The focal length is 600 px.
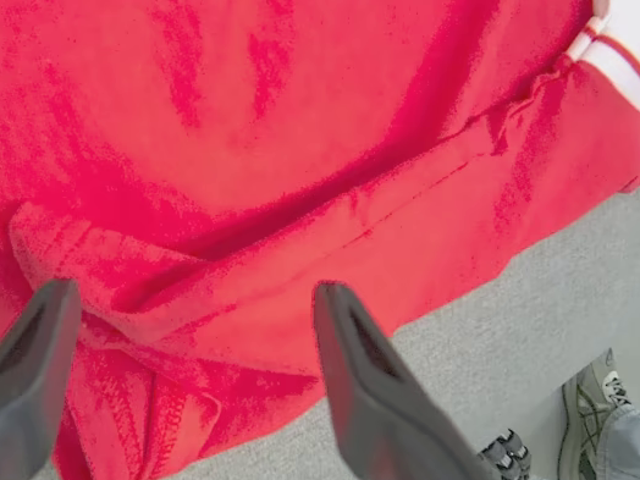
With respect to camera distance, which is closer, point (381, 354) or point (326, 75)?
point (381, 354)

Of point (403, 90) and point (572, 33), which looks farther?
point (572, 33)

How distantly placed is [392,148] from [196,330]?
0.385 ft

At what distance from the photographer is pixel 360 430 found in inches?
3.33

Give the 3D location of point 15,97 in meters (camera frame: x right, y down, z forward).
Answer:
(-0.082, -0.040, 0.151)

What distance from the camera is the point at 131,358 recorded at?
0.551 feet

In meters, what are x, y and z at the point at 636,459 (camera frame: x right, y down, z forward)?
(0.549, 0.391, 1.170)

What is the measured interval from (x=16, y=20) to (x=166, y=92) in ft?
0.161

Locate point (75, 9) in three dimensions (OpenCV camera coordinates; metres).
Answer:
(-0.069, -0.066, 0.162)

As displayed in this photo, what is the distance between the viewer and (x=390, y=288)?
0.231 metres

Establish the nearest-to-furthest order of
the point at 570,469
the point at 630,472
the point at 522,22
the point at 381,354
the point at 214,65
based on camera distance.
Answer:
1. the point at 381,354
2. the point at 214,65
3. the point at 522,22
4. the point at 630,472
5. the point at 570,469

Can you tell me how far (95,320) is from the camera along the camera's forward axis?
0.157m

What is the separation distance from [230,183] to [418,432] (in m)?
0.137

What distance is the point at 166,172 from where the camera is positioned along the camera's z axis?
185mm

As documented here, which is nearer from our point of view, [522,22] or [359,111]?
[359,111]

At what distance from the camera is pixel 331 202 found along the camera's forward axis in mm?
210

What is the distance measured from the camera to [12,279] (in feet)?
0.494

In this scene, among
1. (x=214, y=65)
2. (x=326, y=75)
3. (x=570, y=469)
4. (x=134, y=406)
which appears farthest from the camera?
(x=570, y=469)

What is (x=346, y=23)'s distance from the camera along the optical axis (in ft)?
0.758

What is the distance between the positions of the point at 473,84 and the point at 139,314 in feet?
0.566

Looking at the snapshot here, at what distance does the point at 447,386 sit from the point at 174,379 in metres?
0.176

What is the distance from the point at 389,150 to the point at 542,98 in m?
0.084

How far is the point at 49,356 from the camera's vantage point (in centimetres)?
8.2
